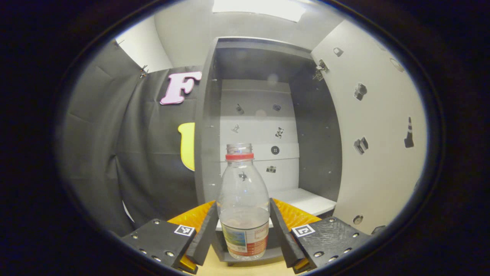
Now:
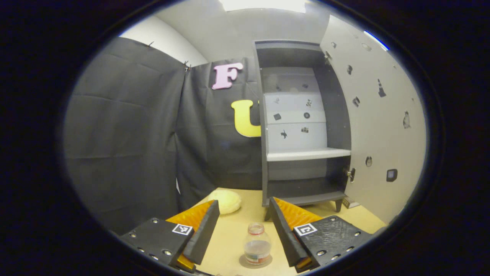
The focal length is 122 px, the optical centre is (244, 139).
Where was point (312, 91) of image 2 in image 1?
[286, 116]
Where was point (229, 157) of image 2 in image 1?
[174, 195]
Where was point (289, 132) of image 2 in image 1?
[250, 173]
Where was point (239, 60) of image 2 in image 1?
[200, 68]
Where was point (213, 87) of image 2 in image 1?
[162, 101]
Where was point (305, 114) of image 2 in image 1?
[273, 148]
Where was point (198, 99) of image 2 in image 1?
[142, 116]
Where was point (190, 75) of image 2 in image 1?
[142, 83]
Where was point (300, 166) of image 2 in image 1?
hidden
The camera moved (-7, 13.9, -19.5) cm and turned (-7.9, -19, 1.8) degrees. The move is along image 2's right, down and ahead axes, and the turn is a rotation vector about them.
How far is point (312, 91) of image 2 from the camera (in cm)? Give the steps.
In image 1: (286, 116)
Lens distortion: too large to triangulate
Depth ≈ 65.2 cm
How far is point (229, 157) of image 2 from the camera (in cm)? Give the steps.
In image 1: (174, 195)
Lens distortion: too large to triangulate
Depth ≈ 89.7 cm
